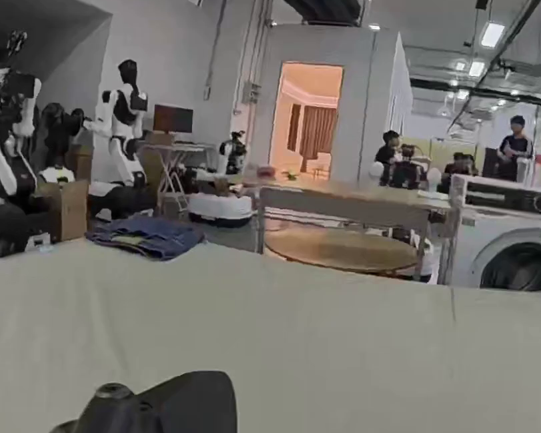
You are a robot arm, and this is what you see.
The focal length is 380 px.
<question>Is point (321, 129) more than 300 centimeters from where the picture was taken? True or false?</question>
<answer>True</answer>
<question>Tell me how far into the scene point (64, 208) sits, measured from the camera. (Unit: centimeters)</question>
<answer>278.0</answer>
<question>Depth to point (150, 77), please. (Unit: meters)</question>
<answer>5.256</answer>
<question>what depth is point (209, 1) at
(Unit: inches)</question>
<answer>234.7</answer>
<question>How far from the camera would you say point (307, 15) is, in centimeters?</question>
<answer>574.2</answer>
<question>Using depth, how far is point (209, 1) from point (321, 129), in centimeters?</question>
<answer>313.2</answer>
